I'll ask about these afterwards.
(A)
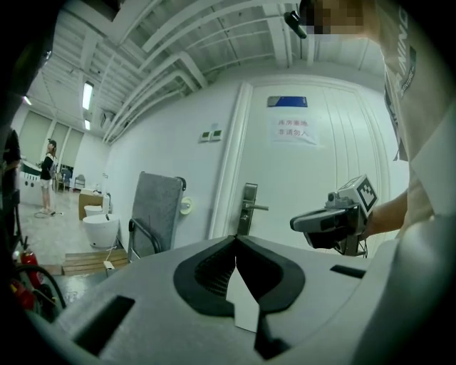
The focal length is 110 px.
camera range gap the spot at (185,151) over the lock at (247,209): 12 in.
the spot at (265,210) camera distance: 20 in.
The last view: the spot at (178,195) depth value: 23 in.
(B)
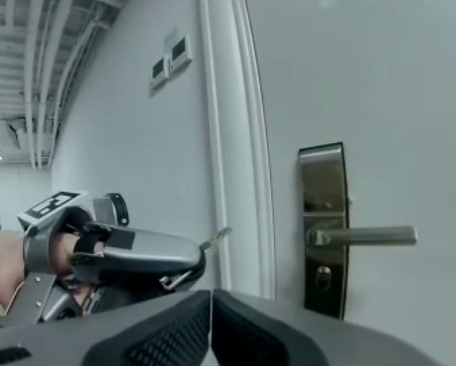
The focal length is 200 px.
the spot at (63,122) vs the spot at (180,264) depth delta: 78 in.
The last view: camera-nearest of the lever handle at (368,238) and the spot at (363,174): The lever handle at (368,238).
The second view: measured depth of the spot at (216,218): 18 in.
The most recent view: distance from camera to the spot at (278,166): 14 in.
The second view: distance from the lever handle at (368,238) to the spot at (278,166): 8 in.
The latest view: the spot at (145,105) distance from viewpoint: 26 in.
